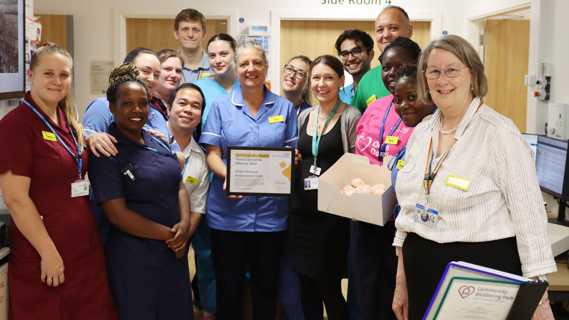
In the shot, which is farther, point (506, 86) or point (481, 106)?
point (506, 86)

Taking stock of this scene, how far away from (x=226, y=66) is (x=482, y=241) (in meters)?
2.15

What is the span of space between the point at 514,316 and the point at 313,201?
4.28ft

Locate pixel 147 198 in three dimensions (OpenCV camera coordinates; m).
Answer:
(-0.60, 0.17, 2.03)

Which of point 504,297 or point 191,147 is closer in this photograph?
point 504,297

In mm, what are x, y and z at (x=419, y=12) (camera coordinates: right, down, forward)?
(1488, -1626, 5160)

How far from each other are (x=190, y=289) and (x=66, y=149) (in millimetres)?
873

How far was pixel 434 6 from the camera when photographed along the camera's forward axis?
518 cm

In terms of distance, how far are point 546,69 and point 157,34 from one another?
3.90 meters

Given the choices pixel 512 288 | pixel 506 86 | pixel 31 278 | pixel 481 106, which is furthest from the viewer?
pixel 506 86

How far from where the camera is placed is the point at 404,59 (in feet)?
7.43

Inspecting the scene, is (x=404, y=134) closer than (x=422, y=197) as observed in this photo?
No

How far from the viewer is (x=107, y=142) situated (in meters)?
1.95

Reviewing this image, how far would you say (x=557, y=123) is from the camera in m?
3.42

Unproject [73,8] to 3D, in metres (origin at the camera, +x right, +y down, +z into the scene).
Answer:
(-2.28, -1.64, 5.05)

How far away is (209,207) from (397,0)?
12.0 feet

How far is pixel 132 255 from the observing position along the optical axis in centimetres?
203

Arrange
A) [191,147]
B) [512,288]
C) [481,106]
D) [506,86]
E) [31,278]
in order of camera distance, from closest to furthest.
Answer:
[512,288] < [481,106] < [31,278] < [191,147] < [506,86]

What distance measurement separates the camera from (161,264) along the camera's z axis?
2082 millimetres

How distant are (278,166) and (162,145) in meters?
0.58

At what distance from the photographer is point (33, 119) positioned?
1798 millimetres

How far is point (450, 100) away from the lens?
153 cm

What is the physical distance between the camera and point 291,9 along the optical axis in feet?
16.9
